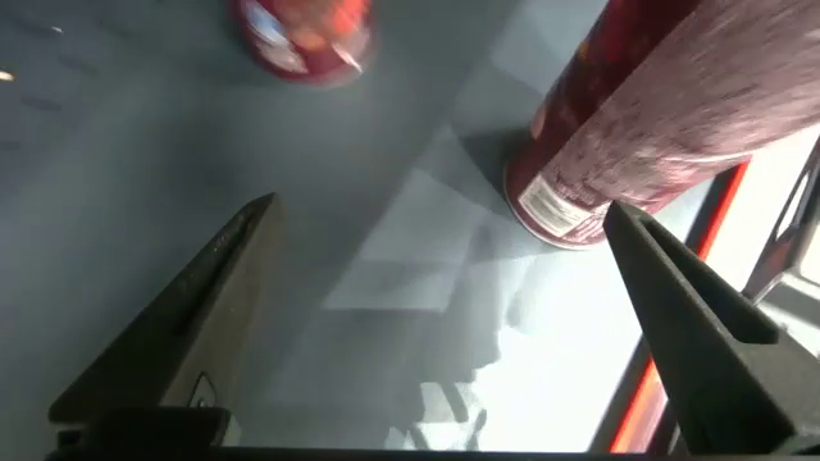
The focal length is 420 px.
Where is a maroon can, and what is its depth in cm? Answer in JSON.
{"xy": [305, 33], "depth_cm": 18.1}
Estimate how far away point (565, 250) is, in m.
0.200
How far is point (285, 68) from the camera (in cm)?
20.5
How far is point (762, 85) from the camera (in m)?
0.081
